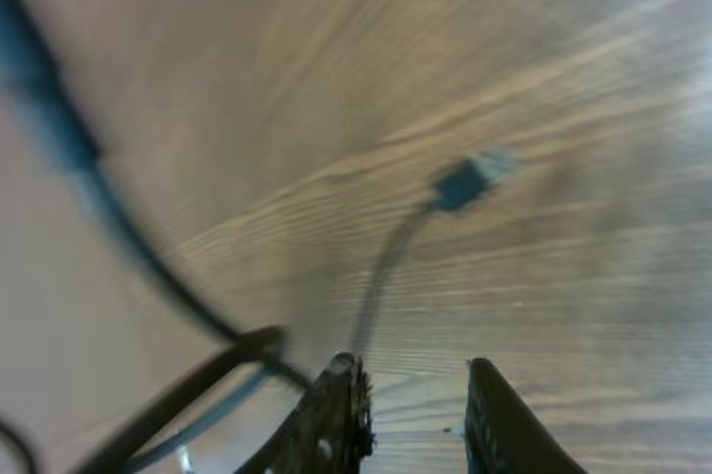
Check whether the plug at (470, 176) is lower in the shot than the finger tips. no
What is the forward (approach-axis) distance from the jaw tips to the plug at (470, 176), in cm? 18
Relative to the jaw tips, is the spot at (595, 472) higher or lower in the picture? lower
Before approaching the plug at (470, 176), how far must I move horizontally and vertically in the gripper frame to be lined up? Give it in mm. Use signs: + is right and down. 26, 28
